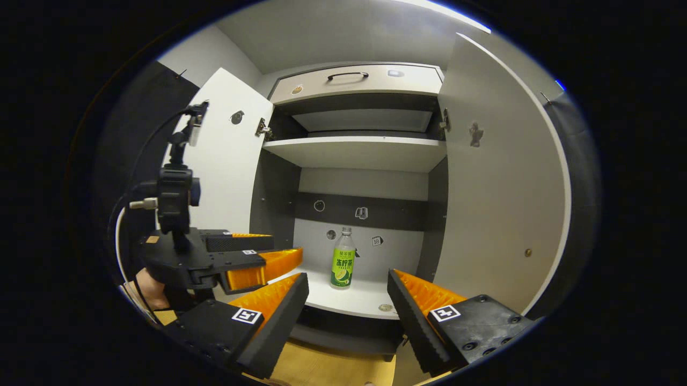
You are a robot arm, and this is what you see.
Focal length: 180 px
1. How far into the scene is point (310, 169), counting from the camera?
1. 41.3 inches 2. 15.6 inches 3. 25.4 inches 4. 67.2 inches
3
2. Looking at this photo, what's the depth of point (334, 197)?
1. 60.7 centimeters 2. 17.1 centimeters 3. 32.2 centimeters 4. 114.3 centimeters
1
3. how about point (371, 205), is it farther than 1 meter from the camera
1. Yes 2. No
2
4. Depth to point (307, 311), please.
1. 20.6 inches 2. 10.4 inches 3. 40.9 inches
1
